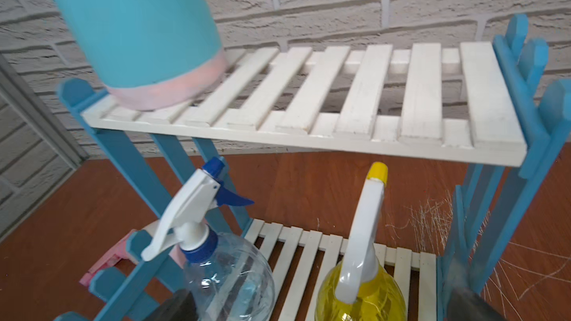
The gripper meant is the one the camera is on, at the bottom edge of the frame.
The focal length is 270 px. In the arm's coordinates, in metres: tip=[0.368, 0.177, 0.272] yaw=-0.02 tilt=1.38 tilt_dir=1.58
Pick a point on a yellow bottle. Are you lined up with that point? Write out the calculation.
Yellow bottle: pixel (359, 317)
Going straight down, the gripper lands: below the picture
Error right in the picture ≈ 0.004 m
Error up in the picture ≈ 0.054 m
Picture right, in the arm's axes = (cos(yaw), sin(yaw)) = (cos(-0.02), sin(-0.02)) = (1.000, -0.020)
Picture up, in the arm's axes = (-sin(yaw), cos(yaw)) = (0.020, 1.000)
Move = error right × picture right + error up × picture up = 0.004 × (1.000, -0.020) + 0.054 × (0.020, 1.000) = (0.005, 0.054) m
Goal = tip + move = (0.368, 0.177) + (0.005, 0.054) = (0.373, 0.231) m
Distance to move = √(0.005² + 0.054²) = 0.054 m
Lined up (within 0.02 m)? 0.054 ≥ 0.02, so no
